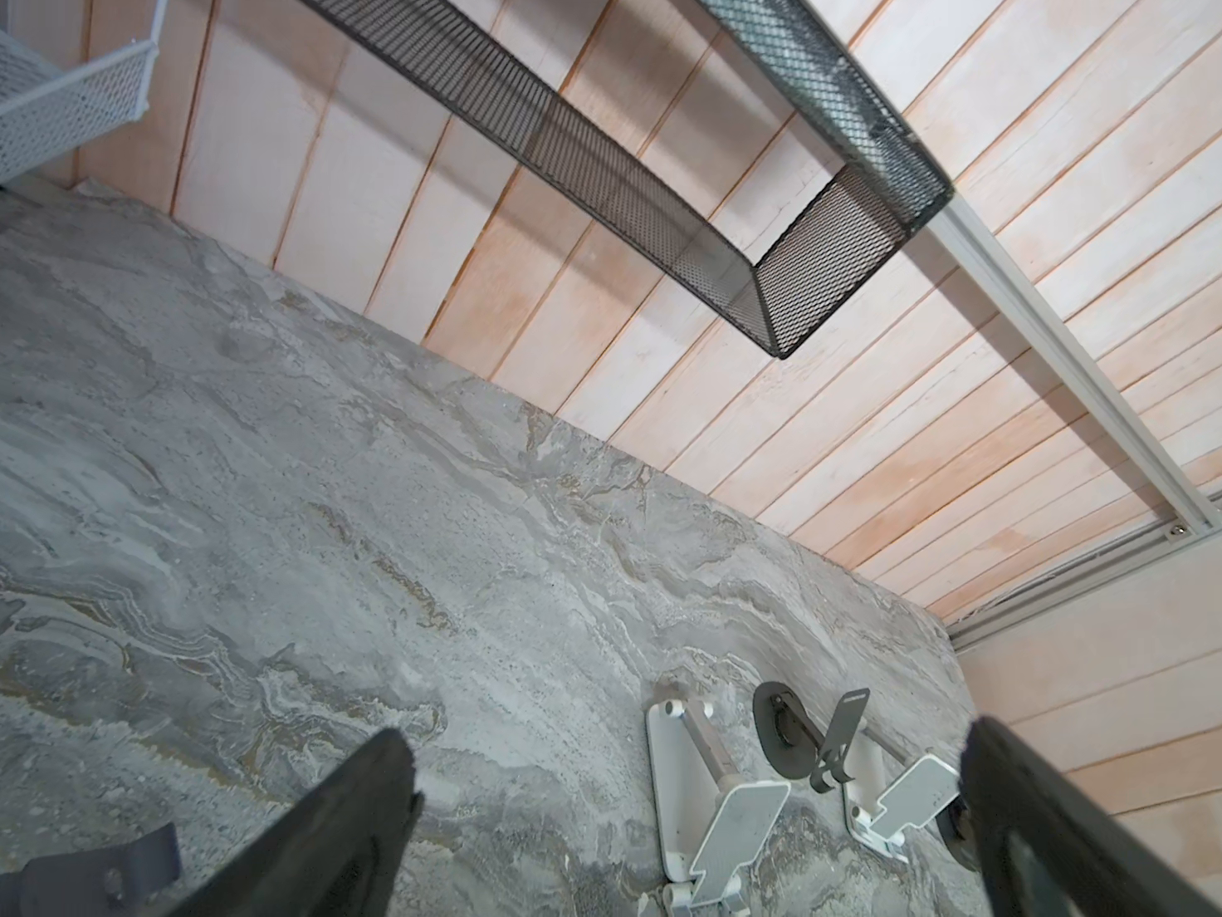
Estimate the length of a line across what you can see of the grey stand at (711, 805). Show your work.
Actual span ≈ 9.3 cm
Endpoints: (657, 811), (785, 799)
Span in the image = √((785 − 657)² + (811 − 799)²) = 129 px
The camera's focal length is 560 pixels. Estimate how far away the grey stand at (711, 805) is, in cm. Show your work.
Depth = focal length × actual span / span in the image = 560 × 9.3 / 129 = 40.4 cm
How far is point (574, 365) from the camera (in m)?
0.542
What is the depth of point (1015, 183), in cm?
46.4
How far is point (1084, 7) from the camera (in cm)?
38.7
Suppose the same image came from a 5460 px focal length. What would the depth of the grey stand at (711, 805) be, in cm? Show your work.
Depth = focal length × actual span / span in the image = 5460 × 9.3 / 129 = 393.6 cm
